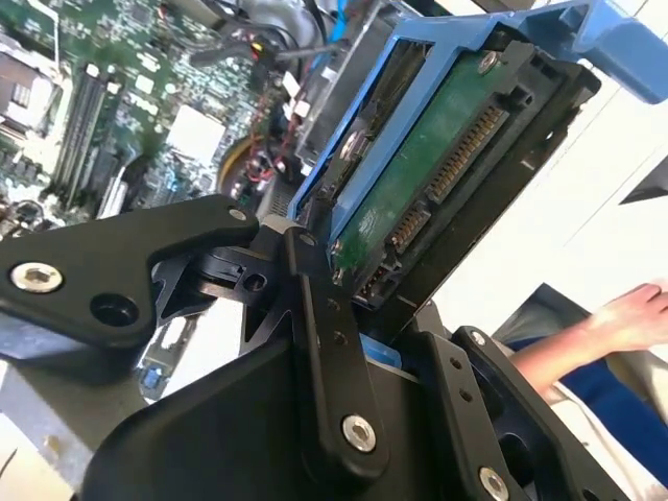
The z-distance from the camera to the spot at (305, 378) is 7.4cm.
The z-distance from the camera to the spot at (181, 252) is 9.0cm.
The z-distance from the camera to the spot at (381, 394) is 8.8cm.
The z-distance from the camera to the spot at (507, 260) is 55.1cm.
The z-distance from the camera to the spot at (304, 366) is 7.6cm.
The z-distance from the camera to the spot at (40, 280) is 6.5cm.
